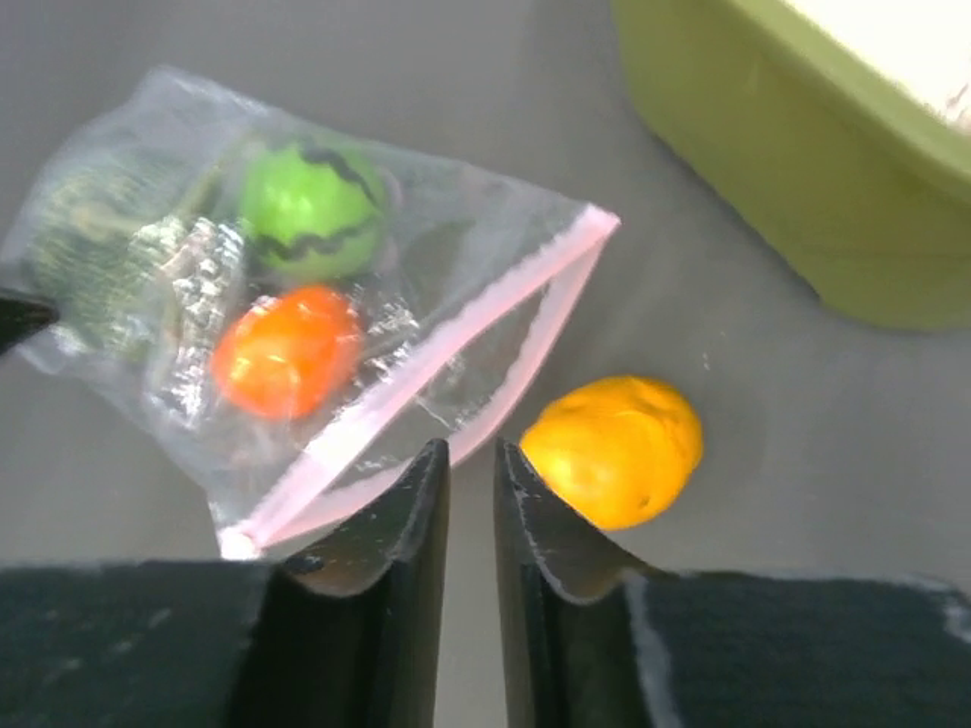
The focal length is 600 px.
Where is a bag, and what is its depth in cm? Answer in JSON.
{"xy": [281, 254], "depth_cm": 28.7}
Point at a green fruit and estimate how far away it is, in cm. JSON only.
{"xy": [311, 205], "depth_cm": 29.3}
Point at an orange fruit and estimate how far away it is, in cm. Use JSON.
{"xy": [615, 446], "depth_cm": 24.8}
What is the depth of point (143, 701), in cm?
3.0
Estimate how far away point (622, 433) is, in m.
0.251
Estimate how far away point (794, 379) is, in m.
0.297
